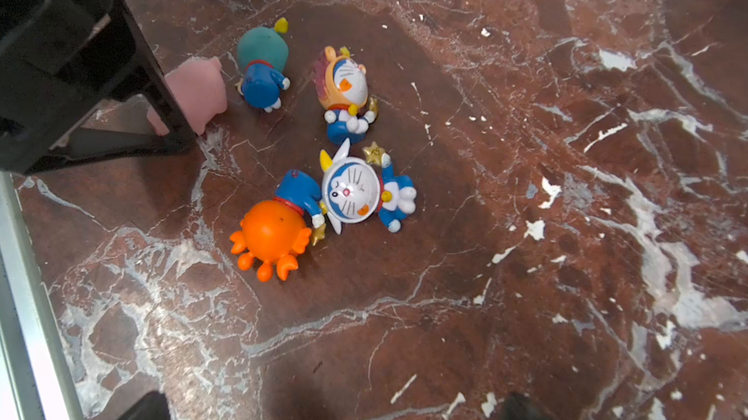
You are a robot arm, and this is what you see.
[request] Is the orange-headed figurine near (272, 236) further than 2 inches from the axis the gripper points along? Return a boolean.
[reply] false
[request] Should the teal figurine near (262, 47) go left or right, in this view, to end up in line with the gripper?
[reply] right
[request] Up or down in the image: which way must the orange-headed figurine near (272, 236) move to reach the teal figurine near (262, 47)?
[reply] up
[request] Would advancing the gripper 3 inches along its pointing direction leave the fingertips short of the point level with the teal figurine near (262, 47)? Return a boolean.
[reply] true
